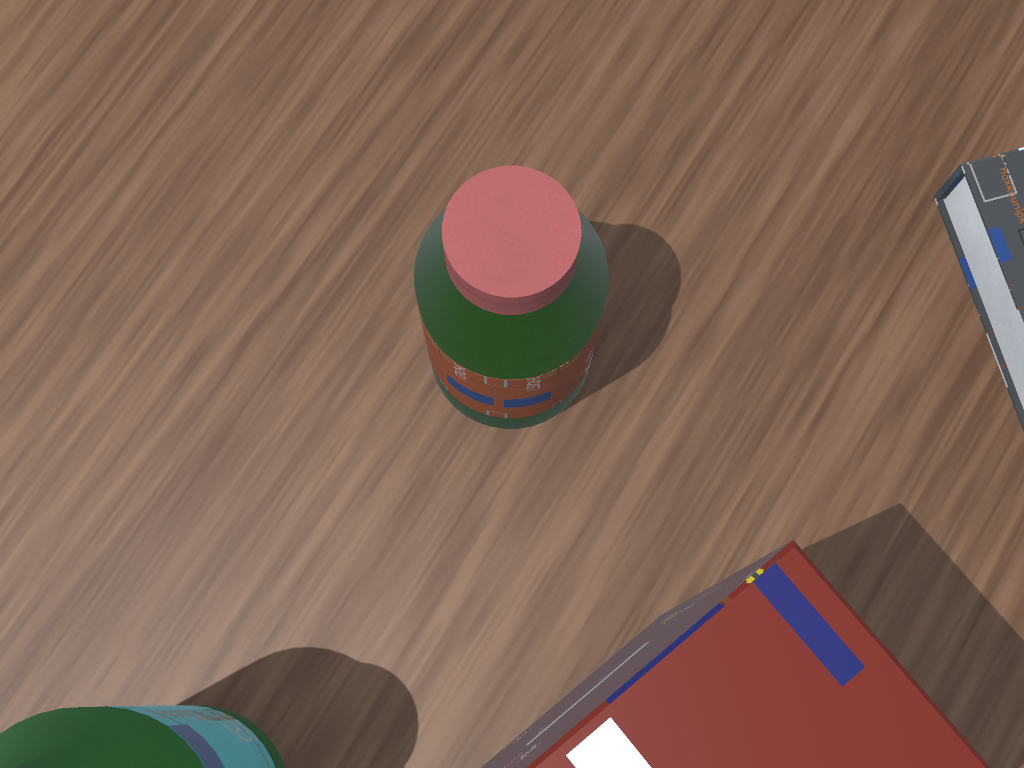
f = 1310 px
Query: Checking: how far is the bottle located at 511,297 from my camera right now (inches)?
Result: Around 11.0 inches
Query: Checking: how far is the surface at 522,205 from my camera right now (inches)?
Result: Around 11.1 inches
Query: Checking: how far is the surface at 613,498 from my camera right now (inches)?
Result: Around 14.5 inches
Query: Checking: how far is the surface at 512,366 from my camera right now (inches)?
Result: Around 12.0 inches
